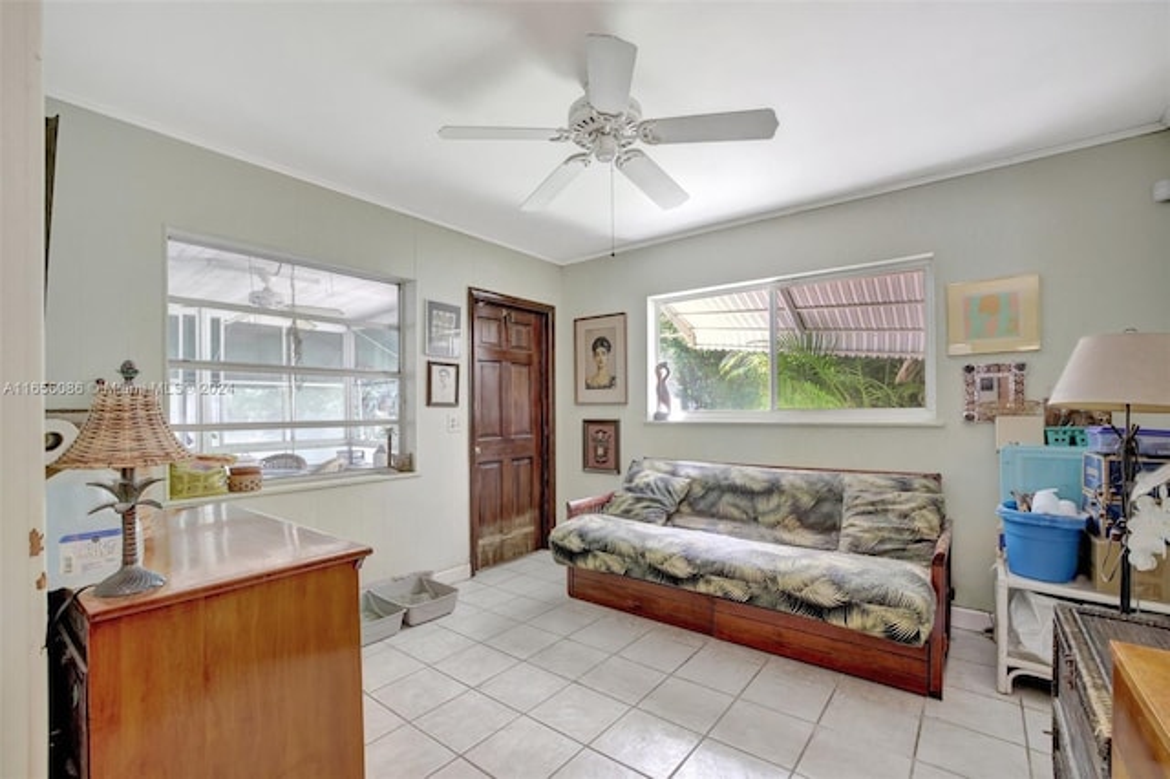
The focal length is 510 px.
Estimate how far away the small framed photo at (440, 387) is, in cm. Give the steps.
Edges: (442, 361), (442, 407)
Real size: about 32.5 cm
Apparent size = 407 - 361 = 46 px
Distance = focal length * real size / apparent size = 510 * 32.5 / 46 = 360.3 cm
